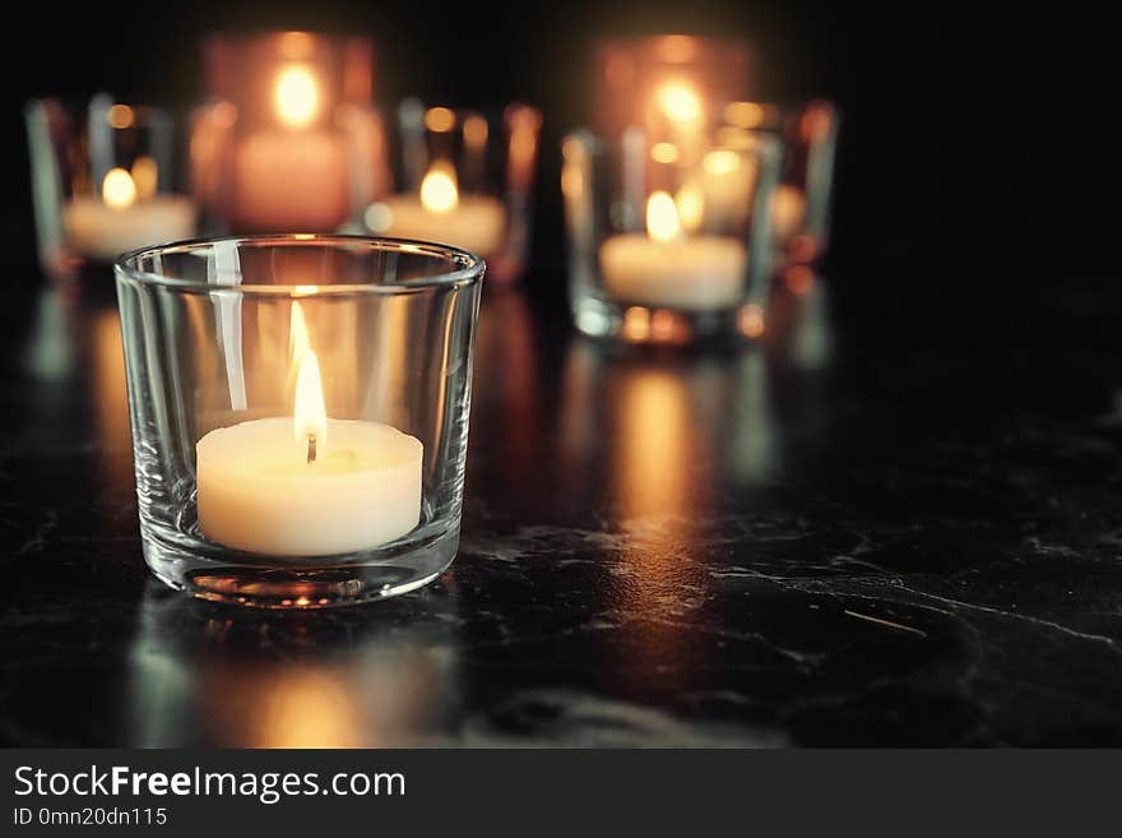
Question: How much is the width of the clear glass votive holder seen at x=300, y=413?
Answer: about 6.4 centimeters

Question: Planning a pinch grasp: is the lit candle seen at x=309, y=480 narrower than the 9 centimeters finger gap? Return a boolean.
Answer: true

